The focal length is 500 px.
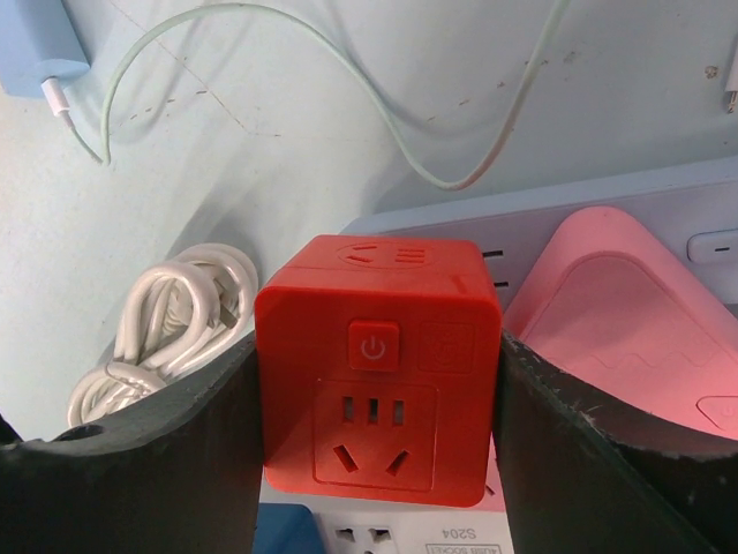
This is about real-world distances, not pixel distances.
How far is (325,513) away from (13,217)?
0.27 m

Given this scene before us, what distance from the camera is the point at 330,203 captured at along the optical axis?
232 millimetres

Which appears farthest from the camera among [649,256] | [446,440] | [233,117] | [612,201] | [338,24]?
[233,117]

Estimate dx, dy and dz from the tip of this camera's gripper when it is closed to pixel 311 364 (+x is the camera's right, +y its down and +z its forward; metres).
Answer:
(-0.017, 0.003, -0.031)

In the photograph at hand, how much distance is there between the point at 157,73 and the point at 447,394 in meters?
0.22

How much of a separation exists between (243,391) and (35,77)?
0.24 meters

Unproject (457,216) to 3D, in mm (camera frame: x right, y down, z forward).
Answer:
(33, -23, 186)

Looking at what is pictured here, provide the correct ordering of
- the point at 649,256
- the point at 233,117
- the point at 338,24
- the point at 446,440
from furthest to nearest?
the point at 233,117 > the point at 338,24 > the point at 649,256 > the point at 446,440

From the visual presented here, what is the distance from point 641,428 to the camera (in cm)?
7.2

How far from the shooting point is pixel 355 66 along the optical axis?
0.21m

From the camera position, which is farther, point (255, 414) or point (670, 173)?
point (670, 173)

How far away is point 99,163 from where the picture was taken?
27.7 centimetres

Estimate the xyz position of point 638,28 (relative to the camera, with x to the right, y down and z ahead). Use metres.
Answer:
(0.095, -0.088, 0.171)

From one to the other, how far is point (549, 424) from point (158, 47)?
0.820 feet

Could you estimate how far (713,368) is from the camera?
143mm

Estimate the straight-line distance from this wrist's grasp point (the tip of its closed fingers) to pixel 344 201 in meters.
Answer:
0.10

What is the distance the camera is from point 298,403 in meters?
0.12

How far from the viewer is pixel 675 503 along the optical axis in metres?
0.05

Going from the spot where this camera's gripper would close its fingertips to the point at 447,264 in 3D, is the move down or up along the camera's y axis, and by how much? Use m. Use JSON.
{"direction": "up", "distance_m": 0.021}

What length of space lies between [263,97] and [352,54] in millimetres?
48

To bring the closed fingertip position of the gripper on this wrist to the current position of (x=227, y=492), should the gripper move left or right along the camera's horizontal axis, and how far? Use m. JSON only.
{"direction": "left", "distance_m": 0.031}

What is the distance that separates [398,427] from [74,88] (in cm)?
26.4

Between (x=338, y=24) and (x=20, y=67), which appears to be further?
(x=20, y=67)

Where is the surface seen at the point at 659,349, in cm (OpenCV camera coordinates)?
(8.6, 2.1, 14.4)

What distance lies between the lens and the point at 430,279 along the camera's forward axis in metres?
0.12

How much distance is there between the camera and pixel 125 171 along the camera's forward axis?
0.895 feet

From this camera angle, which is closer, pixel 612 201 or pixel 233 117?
pixel 612 201
